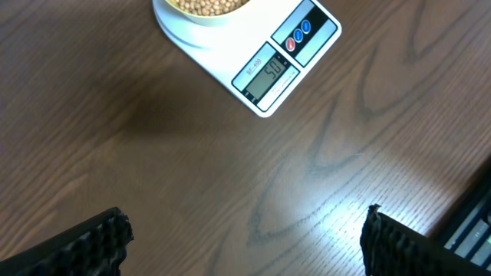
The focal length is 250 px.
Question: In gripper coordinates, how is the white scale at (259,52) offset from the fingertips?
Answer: Right: 1.5 centimetres / up: 3.4 centimetres / forward: 24.1 centimetres.

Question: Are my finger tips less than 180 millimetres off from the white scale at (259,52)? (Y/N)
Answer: N.

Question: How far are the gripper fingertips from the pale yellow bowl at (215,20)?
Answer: 22.0 centimetres.

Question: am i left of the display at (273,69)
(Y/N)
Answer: Y.

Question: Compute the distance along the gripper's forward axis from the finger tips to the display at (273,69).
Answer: 23.4 centimetres.

